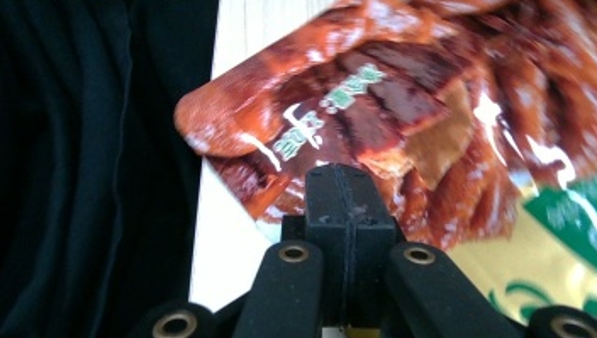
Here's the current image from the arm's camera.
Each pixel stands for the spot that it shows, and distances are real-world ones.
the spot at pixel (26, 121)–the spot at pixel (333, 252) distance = 162 millimetres
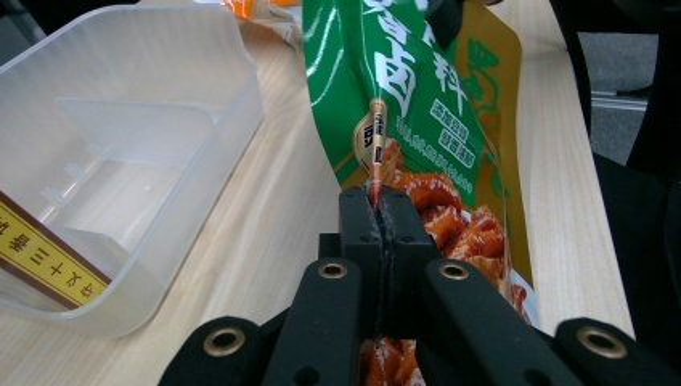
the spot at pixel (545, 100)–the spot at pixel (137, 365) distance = 352 millimetres
